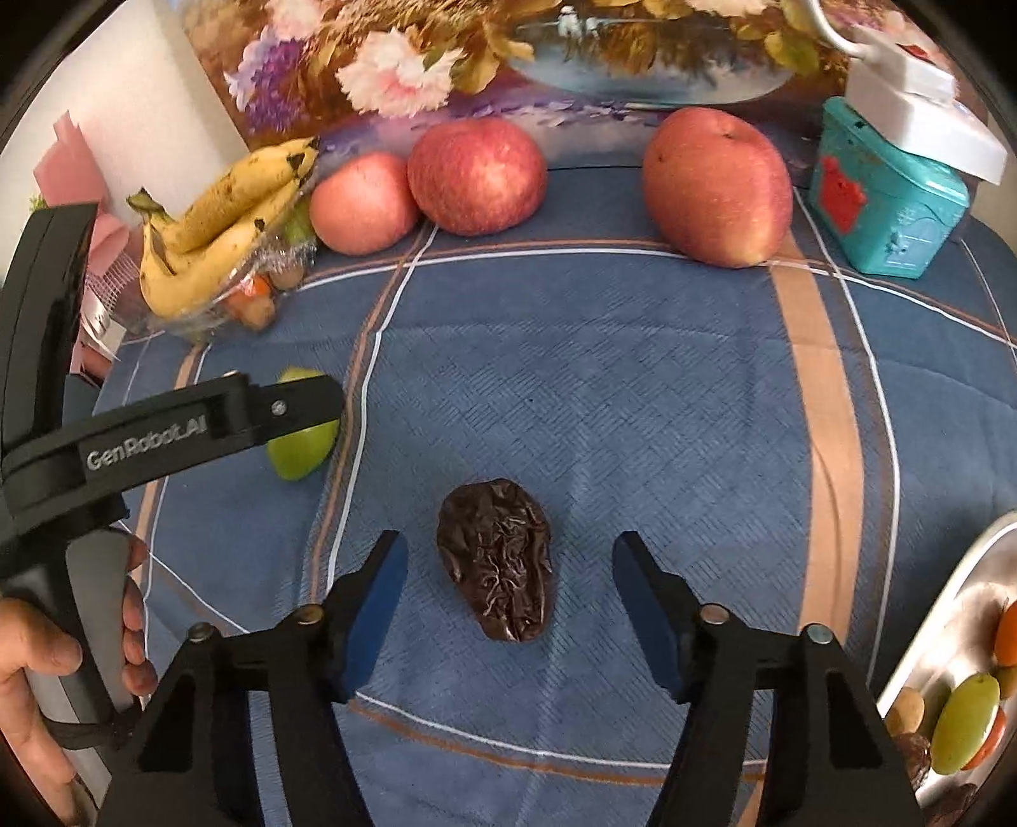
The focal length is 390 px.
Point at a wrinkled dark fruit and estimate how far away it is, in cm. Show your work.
Location: (492, 529)
Edges: (443, 563), (549, 558)
Span in pixels = sqrt((549 - 443)**2 + (563 - 558)**2) = 106 px
Real span ~ 3.4 cm
Distance = focal length * real span / span in pixels = 390 * 3.4 / 106 = 12.5 cm
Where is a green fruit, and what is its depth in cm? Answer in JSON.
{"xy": [294, 455], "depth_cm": 16.0}
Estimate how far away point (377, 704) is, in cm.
12.9
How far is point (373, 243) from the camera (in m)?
0.21
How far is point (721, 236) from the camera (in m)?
0.13
